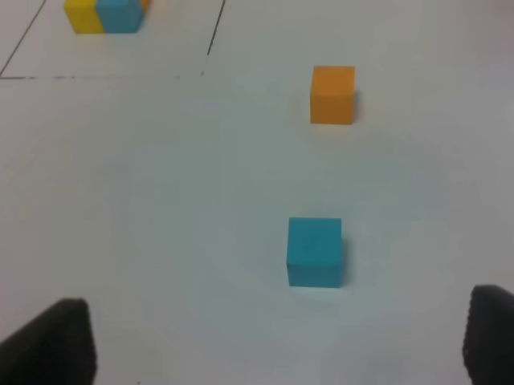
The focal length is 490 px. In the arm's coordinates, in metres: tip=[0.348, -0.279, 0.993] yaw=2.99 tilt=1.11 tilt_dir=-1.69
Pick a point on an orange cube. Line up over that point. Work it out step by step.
Orange cube: at (333, 95)
Where the gripper would land: below the image
Error right in the image ≈ 0.068 m
Error up in the image ≈ 0.311 m
Image right, in the arm's axes = (cos(yaw), sin(yaw)) = (cos(2.99), sin(2.99)) = (-0.989, 0.151)
Image up, in the arm's axes = (-sin(yaw), cos(yaw)) = (-0.151, -0.989)
Move = error right * image right + error up * image up = 0.068 * (-0.989, 0.151) + 0.311 * (-0.151, -0.989) = (-0.114, -0.297) m
Goal = tip + move = (0.348, -0.279) + (-0.114, -0.297) = (0.234, -0.576) m
Length of the move = sqrt((-0.114)^2 + (-0.297)^2) = 0.318 m
Lined up to begin with (within 0.02 m)? 0.318 >= 0.02, so no
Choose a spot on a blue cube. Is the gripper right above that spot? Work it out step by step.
Blue cube: at (313, 251)
Where the gripper would land: below the image
Error right in the image ≈ 0.035 m
Error up in the image ≈ 0.145 m
Image right, in the arm's axes = (cos(yaw), sin(yaw)) = (cos(2.99), sin(2.99)) = (-0.989, 0.151)
Image up, in the arm's axes = (-sin(yaw), cos(yaw)) = (-0.151, -0.989)
Move = error right * image right + error up * image up = 0.035 * (-0.989, 0.151) + 0.145 * (-0.151, -0.989) = (-0.057, -0.138) m
Goal = tip + move = (0.348, -0.279) + (-0.057, -0.138) = (0.291, -0.417) m
Length of the move = sqrt((-0.057)^2 + (-0.138)^2) = 0.149 m
Lined up (within 0.02 m)? 0.149 >= 0.02, so no
